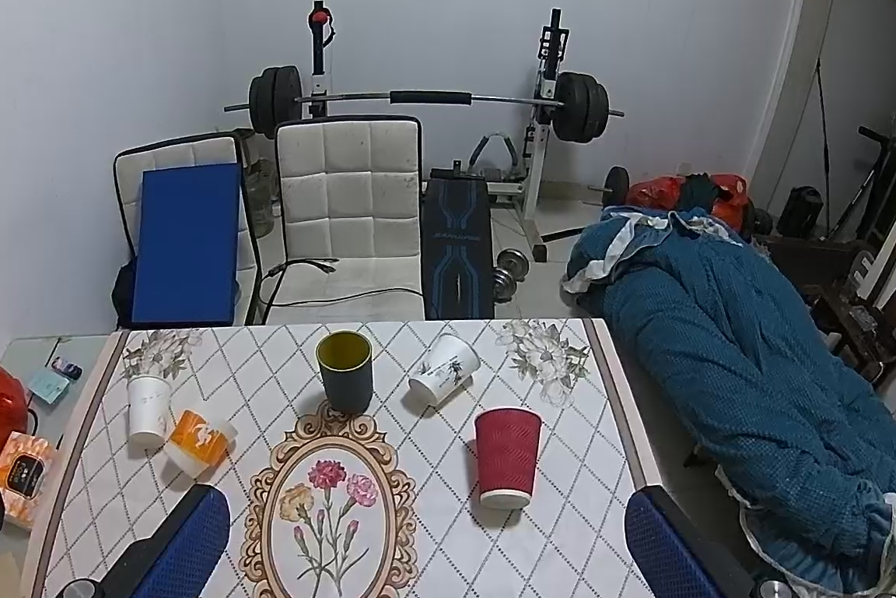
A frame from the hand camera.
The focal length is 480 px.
At its longest, the green cup at (344, 371) measures roughly 11.5 cm.
Width-wise, the green cup at (344, 371) comes in at 6.5 cm.
The range from the camera to the green cup at (344, 371) is 57.9 cm.
